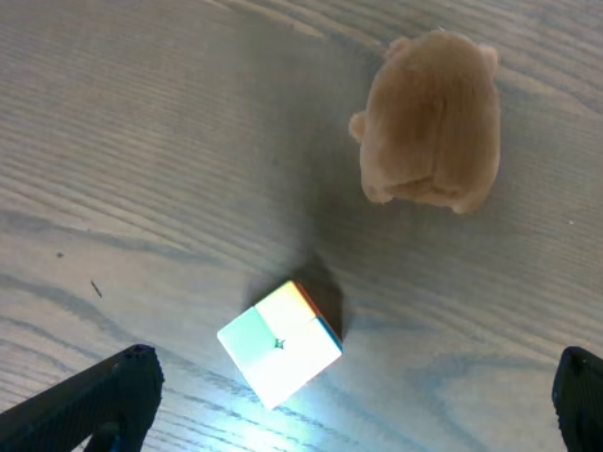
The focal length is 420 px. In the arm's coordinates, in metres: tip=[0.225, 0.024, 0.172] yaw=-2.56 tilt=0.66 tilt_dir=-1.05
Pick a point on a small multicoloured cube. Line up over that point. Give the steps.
Small multicoloured cube: pixel (280, 343)
Where the gripper would land: (336, 333)
Offset right in the picture ≈ -0.030 m
Offset up in the picture ≈ -0.005 m
Picture right, in the arm's axes = (cos(yaw), sin(yaw)) = (cos(-2.56), sin(-2.56)) = (-0.836, -0.549)
Picture up, in the arm's axes = (-sin(yaw), cos(yaw)) = (0.549, -0.836)
Move = offset right * picture right + offset up * picture up = -0.030 * (-0.836, -0.549) + (-0.005) * (0.549, -0.836) = (0.022, 0.021) m
New position = tip + move = (0.225, 0.024) + (0.022, 0.021) = (0.247, 0.045) m
Length of the move = sqrt(0.022^2 + 0.021^2) = 0.030 m
Lined up before moving (within 0.02 m)? 0.030 >= 0.02, so no
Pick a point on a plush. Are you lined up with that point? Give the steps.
Plush: pixel (423, 130)
Where the gripper would land: (336, 333)
Offset right in the picture ≈ 0.044 m
Offset up in the picture ≈ 0.107 m
Picture right, in the arm's axes = (cos(yaw), sin(yaw)) = (cos(-2.56), sin(-2.56)) = (-0.836, -0.549)
Picture up, in the arm's axes = (-sin(yaw), cos(yaw)) = (0.549, -0.836)
Move = offset right * picture right + offset up * picture up = 0.044 * (-0.836, -0.549) + 0.107 * (0.549, -0.836) = (0.022, -0.114) m
New position = tip + move = (0.225, 0.024) + (0.022, -0.114) = (0.247, -0.090) m
Length of the move = sqrt(0.022^2 + (-0.114)^2) = 0.116 m
Lined up (within 0.02 m)? 0.116 >= 0.02, so no
